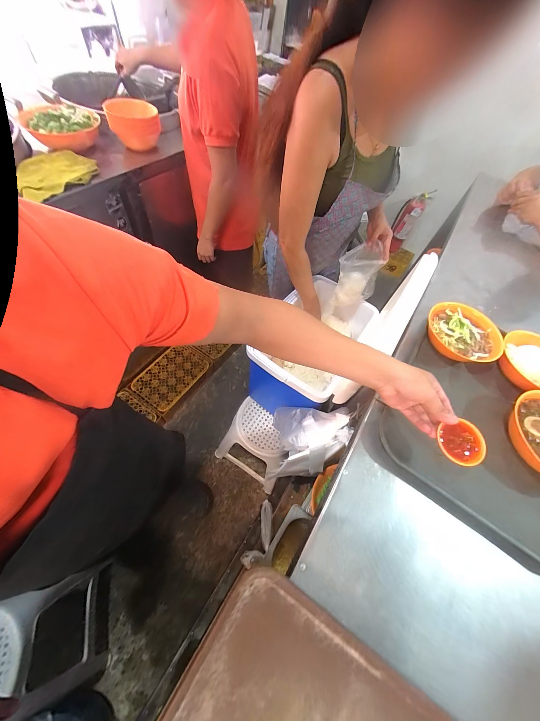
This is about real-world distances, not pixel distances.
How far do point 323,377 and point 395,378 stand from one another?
1.756 ft

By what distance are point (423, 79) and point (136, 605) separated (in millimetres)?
1863

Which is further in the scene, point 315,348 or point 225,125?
point 225,125

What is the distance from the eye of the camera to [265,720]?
0.876ft

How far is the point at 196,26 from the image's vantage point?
21.34 inches

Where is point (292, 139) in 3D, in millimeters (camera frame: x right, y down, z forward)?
(46, -450, 509)

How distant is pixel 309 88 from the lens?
0.457m

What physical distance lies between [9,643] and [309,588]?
2.849 ft

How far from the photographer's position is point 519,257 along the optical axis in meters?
0.900

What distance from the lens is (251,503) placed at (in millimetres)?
1211

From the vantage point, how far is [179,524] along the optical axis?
1.132 meters

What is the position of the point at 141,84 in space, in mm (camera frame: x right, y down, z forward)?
(-500, -1070, 968)

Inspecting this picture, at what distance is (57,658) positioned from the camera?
90.5cm

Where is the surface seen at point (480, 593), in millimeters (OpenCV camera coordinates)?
(304, 336, 361)

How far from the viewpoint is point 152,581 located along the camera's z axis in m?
1.022

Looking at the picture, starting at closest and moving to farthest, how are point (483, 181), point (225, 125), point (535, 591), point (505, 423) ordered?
point (535, 591) → point (505, 423) → point (225, 125) → point (483, 181)

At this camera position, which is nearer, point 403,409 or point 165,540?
point 403,409

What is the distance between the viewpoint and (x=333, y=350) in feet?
1.275

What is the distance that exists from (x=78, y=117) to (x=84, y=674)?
1.727 m

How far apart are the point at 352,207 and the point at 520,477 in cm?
65.9

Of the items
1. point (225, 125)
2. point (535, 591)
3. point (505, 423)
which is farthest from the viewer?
point (225, 125)

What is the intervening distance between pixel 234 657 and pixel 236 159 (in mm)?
1019

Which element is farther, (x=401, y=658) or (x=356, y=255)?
(x=356, y=255)
